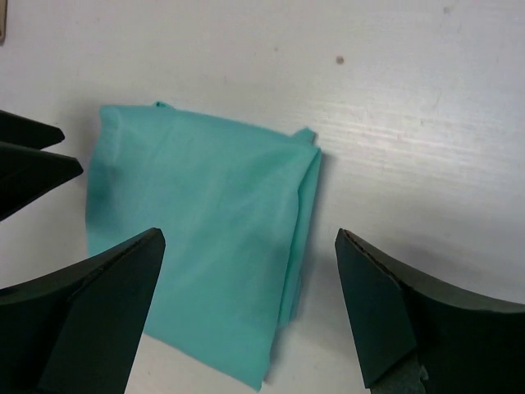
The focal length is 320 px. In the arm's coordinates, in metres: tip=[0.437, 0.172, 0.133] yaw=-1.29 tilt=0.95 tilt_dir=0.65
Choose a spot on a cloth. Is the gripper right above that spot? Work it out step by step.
Cloth: pixel (226, 186)
Going straight down, the gripper lands at: (322, 220)
Error right in the picture ~ -0.074 m
Error up in the picture ~ 0.025 m
Picture right, in the arm's axes = (cos(yaw), sin(yaw)) = (cos(-1.29), sin(-1.29)) = (0.277, -0.961)
Picture up, in the arm's axes = (-sin(yaw), cos(yaw)) = (0.961, 0.277)
Move = error right * picture right + error up * picture up = -0.074 * (0.277, -0.961) + 0.025 * (0.961, 0.277) = (0.004, 0.078) m
Target = tip + move = (0.437, 0.172) + (0.004, 0.078) = (0.441, 0.250) m
Distance to move = sqrt(0.004**2 + 0.078**2) = 0.078 m
Lined up (within 0.02 m)? 0.078 >= 0.02, so no
